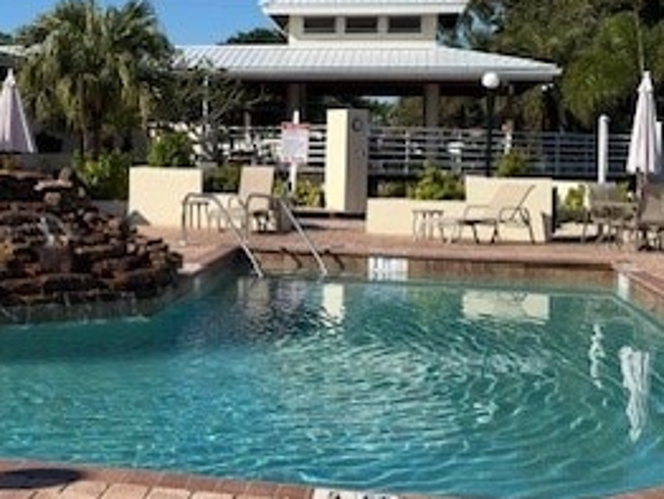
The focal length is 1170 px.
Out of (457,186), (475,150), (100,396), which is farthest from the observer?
(475,150)

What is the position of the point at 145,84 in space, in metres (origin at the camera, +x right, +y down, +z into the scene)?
(-3.82, -3.39, 23.75)

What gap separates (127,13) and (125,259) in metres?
12.4

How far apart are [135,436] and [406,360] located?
3509mm

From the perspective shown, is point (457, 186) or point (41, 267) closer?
point (41, 267)

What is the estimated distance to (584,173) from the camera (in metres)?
29.0

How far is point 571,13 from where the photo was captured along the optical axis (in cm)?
3976

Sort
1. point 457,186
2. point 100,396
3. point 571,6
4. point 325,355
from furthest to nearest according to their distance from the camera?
point 571,6, point 457,186, point 325,355, point 100,396

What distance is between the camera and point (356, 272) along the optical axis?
16251mm

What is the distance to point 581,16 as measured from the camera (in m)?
39.2

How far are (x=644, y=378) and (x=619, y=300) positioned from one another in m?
4.81

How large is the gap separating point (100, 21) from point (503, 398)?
16.1 m

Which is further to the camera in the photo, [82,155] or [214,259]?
[82,155]

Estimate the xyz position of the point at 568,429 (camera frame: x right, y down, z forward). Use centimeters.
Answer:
(157, 121, 841)

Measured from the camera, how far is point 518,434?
321 inches

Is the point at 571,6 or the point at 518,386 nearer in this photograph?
the point at 518,386

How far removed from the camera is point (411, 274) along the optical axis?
1624 centimetres

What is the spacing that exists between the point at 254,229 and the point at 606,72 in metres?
12.7

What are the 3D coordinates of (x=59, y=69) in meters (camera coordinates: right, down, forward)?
(-5.40, -3.58, 22.67)

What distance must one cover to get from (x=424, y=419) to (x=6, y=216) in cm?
541

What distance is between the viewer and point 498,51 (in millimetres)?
39371

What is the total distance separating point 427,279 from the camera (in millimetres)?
16112

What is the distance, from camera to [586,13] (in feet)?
130
